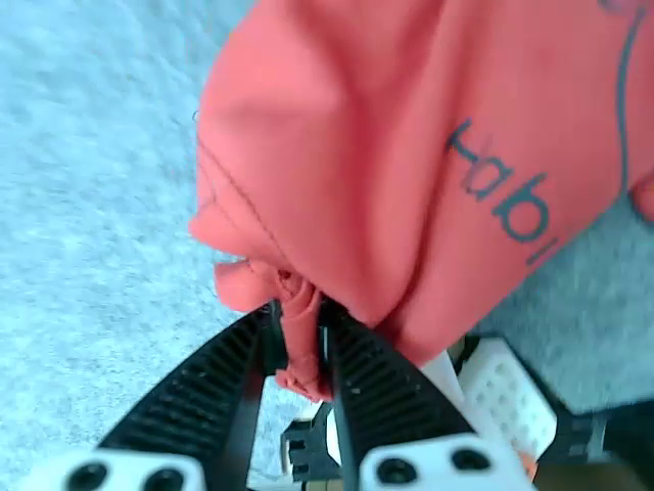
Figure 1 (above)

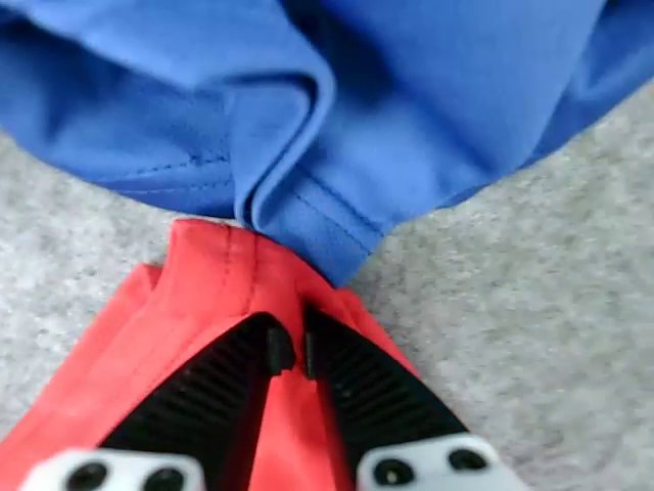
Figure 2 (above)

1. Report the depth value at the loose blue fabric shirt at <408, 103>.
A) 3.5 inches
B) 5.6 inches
A) 3.5 inches
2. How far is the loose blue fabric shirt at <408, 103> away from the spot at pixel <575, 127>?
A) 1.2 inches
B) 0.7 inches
A) 1.2 inches
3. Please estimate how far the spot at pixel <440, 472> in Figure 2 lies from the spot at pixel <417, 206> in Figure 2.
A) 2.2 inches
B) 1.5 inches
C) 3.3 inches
A) 2.2 inches
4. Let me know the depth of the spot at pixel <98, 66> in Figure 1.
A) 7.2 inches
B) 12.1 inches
A) 7.2 inches
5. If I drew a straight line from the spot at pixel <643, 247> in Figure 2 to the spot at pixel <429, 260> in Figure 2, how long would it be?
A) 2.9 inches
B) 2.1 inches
B) 2.1 inches
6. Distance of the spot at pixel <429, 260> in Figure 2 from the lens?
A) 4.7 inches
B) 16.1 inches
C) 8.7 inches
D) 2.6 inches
A) 4.7 inches
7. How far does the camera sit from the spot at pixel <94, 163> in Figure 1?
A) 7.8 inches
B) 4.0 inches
A) 7.8 inches
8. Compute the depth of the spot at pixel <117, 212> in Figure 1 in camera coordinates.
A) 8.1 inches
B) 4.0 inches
A) 8.1 inches
